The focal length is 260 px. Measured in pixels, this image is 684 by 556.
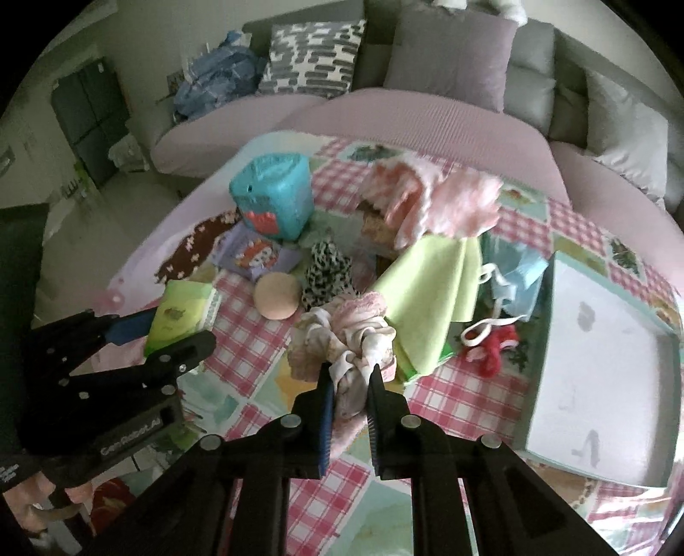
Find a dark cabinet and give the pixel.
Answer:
(89, 115)

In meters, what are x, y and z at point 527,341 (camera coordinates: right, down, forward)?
(0.181, 0.040, 0.216)

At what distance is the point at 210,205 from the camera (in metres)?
0.372

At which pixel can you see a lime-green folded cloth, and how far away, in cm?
(432,294), 18.7 cm

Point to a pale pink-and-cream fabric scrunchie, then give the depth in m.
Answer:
(346, 347), 0.115 m

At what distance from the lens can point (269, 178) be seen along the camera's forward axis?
247 millimetres

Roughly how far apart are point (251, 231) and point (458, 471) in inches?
12.49

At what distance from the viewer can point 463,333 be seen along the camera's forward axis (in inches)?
8.06

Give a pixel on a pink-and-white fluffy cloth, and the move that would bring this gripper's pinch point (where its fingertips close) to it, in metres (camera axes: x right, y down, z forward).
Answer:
[435, 197], offset (0.062, -0.111, 0.040)

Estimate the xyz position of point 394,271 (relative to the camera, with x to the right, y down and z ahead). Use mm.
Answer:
(35, -22, 190)

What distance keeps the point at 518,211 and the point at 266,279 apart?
35.6 cm

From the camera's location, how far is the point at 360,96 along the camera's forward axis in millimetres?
656

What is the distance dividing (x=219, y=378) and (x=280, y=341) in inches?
2.86

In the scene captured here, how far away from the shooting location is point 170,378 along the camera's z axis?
0.353 ft

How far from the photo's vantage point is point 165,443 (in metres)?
0.185

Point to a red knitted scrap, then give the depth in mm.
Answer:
(491,347), 194 mm

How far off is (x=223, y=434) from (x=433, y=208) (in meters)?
0.250

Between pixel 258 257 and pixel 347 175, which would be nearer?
pixel 258 257

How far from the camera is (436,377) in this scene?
0.212 meters

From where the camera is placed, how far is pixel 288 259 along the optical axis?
282 millimetres

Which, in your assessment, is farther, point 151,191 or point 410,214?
point 151,191

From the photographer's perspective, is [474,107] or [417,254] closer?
[417,254]
